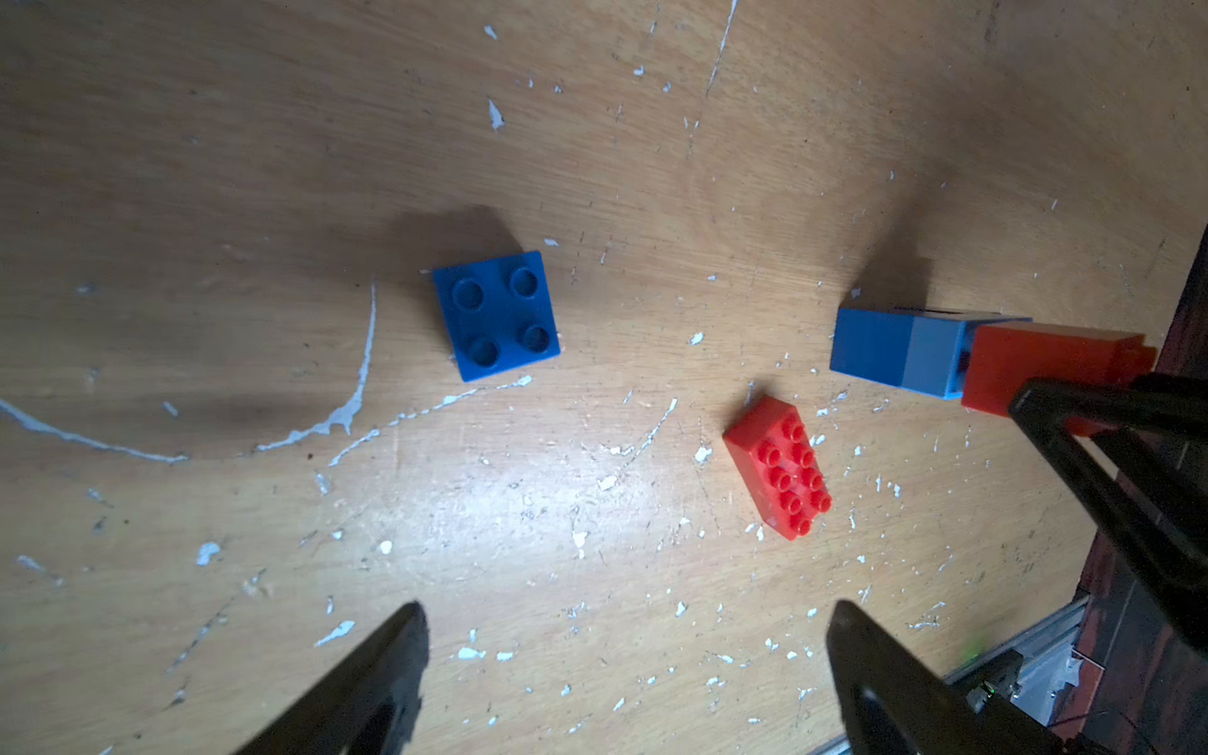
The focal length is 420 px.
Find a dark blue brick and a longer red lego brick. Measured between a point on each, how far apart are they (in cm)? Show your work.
Dark blue brick: pixel (494, 316), depth ≈ 12.6 cm
Longer red lego brick: pixel (777, 468), depth ≈ 20.2 cm
Gap across the image ≈ 12.6 cm
Depth gap = 20.2 - 12.6 = 7.6 cm
Total distance = sqrt(gap across the image^2 + depth gap^2) = sqrt(12.6^2 + 7.6^2) = 14.7 cm
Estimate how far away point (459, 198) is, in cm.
13.4
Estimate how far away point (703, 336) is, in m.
0.189
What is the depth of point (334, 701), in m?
0.066
